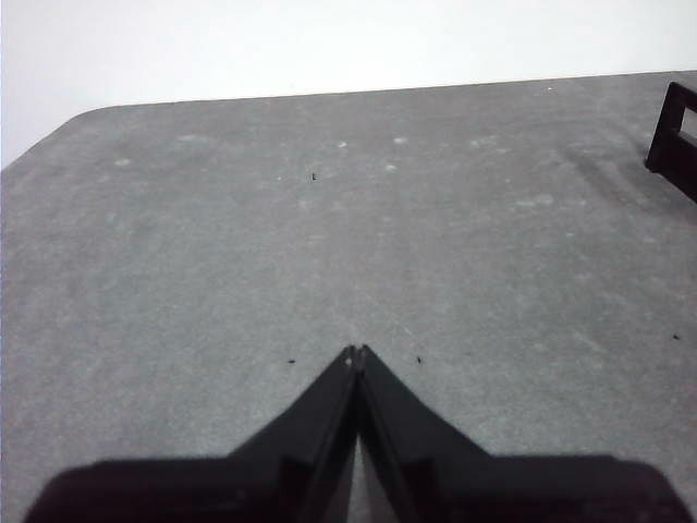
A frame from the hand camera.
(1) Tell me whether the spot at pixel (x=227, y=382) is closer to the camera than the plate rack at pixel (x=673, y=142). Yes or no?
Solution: Yes.
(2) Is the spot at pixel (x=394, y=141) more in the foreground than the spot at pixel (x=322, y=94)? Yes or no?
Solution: Yes.
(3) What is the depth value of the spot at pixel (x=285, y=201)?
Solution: Around 45 cm.
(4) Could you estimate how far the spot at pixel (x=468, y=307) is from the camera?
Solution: Around 31 cm.
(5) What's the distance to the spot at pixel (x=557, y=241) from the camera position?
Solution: Around 37 cm.
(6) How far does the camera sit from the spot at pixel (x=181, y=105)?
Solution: Around 70 cm.
